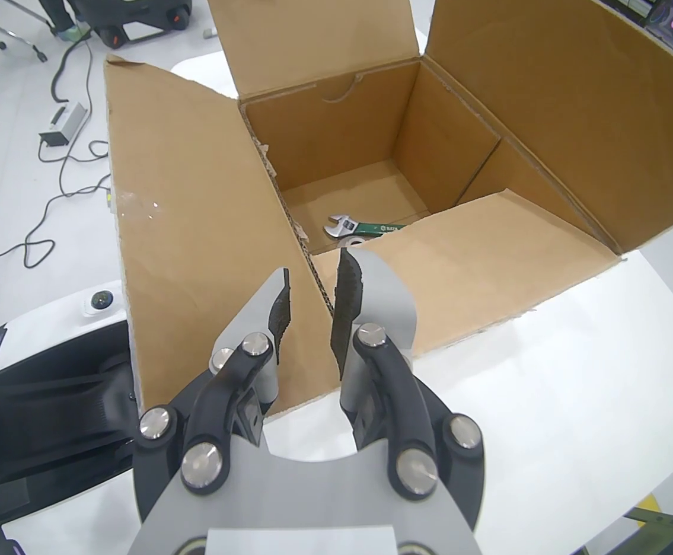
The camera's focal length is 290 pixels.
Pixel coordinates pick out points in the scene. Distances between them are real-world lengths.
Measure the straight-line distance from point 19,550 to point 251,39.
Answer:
About 93.2 cm.
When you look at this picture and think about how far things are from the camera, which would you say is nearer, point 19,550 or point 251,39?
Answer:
Point 251,39.
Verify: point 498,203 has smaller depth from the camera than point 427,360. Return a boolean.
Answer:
True
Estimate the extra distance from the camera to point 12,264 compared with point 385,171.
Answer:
About 51.0 cm.
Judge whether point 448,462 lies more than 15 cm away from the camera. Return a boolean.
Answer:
False
